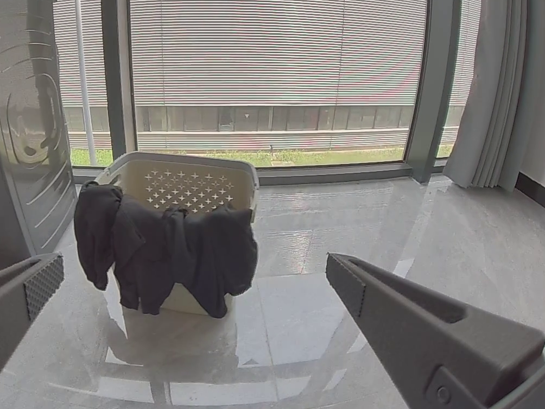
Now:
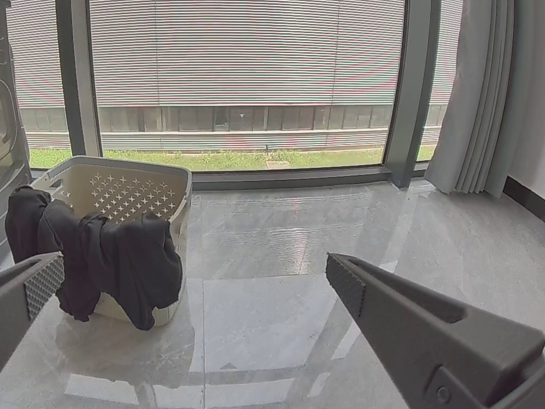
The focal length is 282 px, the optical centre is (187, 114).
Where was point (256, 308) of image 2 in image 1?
[308, 293]
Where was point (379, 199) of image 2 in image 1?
[403, 193]
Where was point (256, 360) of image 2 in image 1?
[316, 341]
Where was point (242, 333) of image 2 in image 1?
[300, 317]
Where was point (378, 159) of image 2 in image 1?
[396, 156]
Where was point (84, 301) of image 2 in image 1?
[158, 293]
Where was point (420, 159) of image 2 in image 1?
[439, 156]
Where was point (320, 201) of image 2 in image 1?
[350, 195]
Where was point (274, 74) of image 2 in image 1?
[307, 73]
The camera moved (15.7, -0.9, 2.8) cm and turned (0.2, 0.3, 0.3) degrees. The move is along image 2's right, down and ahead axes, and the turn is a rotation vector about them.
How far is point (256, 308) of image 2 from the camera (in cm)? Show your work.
Same point in image 1: (308, 293)
Lens distortion: too large to triangulate
Depth ~ 65.2 cm
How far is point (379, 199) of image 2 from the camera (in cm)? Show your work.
Same point in image 1: (403, 193)
Lens distortion: too large to triangulate
Depth ~ 108.4 cm
